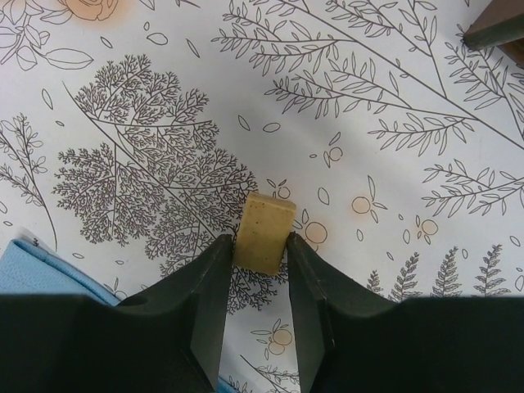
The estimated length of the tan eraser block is 34 millimeters.
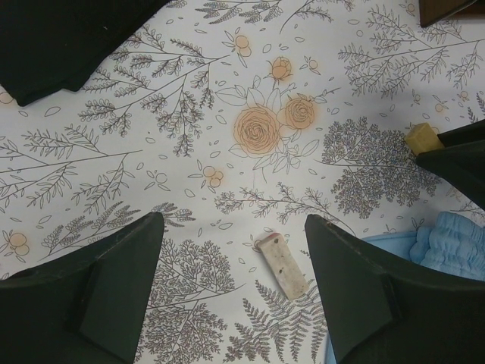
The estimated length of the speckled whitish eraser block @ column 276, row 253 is 56 millimeters.
